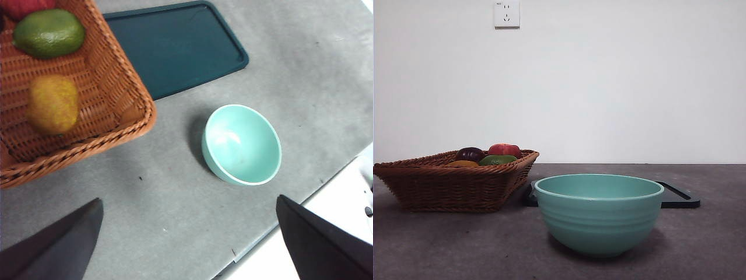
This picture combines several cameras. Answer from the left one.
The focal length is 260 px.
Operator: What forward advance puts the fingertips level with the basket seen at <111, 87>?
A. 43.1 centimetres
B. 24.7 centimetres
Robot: B
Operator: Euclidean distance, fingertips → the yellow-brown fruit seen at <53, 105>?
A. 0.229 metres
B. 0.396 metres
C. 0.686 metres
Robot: A
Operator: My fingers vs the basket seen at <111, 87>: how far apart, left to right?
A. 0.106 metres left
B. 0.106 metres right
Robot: A
